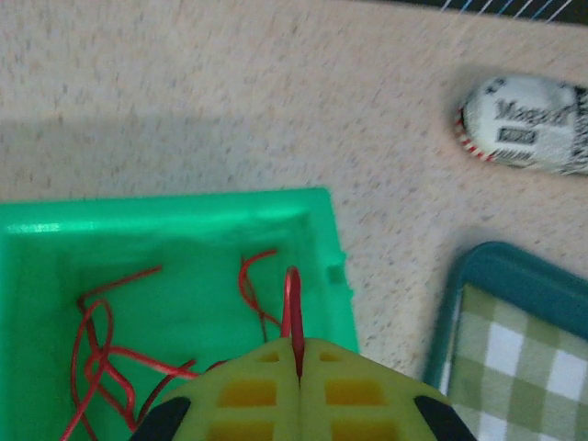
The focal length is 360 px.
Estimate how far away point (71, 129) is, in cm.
20.4
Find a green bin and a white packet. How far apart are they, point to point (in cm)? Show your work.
Green bin: at (184, 266), depth: about 19.1 cm
White packet: at (524, 124), depth: about 23.6 cm
Difference across the image: about 22.9 cm
Depth difference = 23.6 - 19.1 = 4.5 cm
Total distance = sqrt(difference across the image^2 + depth difference^2) = sqrt(22.9^2 + 4.5^2) = 23.3 cm
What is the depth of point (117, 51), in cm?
22.3
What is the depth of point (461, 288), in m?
0.214
